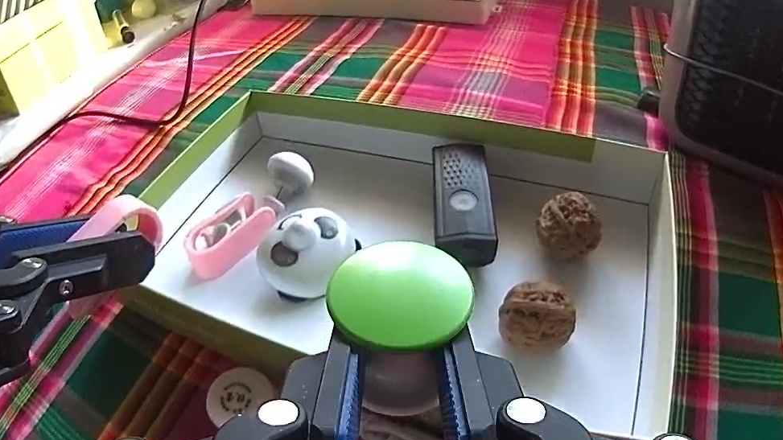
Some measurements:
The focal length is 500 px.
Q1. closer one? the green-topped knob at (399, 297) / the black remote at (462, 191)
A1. green-topped knob

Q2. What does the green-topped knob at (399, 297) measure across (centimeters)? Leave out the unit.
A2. 3.2

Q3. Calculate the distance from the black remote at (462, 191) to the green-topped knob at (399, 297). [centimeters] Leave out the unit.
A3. 12.3

